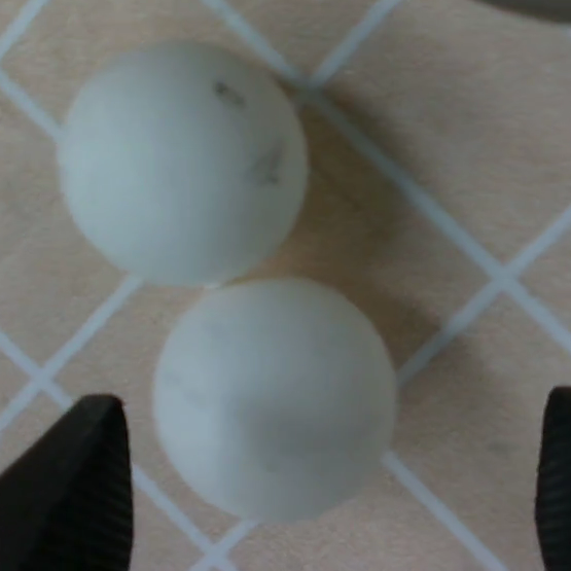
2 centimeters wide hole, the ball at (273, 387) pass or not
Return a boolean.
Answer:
false
